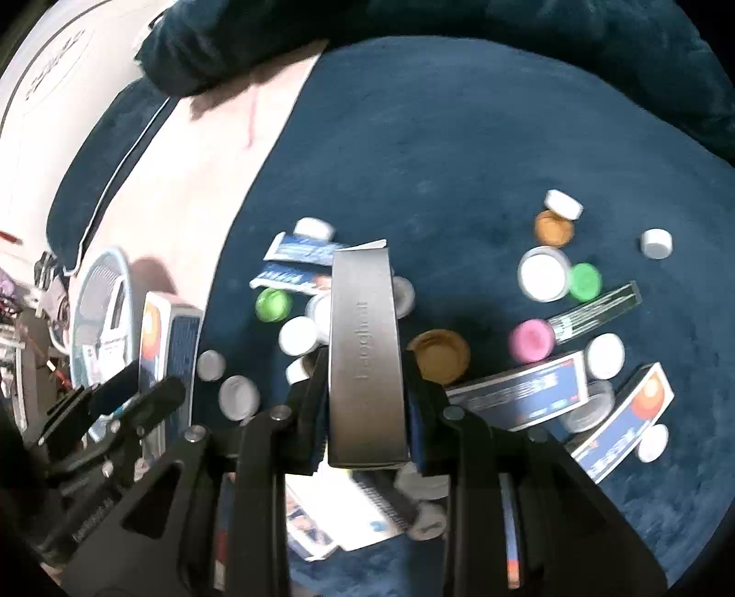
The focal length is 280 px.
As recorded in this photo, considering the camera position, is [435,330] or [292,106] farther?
[292,106]

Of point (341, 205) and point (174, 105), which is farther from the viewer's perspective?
point (174, 105)

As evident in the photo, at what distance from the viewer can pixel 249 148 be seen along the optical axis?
0.292 m

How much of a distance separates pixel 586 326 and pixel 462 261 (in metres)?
0.100

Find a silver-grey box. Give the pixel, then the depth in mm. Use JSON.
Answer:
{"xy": [365, 340], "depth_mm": 103}

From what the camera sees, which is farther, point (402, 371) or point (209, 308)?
point (209, 308)

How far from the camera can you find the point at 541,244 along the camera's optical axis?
0.167 meters

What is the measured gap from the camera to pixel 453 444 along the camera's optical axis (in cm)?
6.9

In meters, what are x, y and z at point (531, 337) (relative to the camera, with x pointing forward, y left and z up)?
(0.152, -0.106, -0.025)

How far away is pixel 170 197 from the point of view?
13.05 inches

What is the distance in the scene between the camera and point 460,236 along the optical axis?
0.617 feet

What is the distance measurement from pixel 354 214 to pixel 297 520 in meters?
0.263

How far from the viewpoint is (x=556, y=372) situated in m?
0.143

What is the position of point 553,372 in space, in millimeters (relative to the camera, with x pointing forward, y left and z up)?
(144, -122, -48)

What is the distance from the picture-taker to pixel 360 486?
0.168 metres

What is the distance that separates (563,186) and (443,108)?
0.133 m

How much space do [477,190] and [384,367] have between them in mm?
163

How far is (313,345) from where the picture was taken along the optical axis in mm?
198

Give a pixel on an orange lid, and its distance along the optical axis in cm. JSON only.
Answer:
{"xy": [439, 356], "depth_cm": 17.3}

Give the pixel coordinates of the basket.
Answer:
(108, 251)
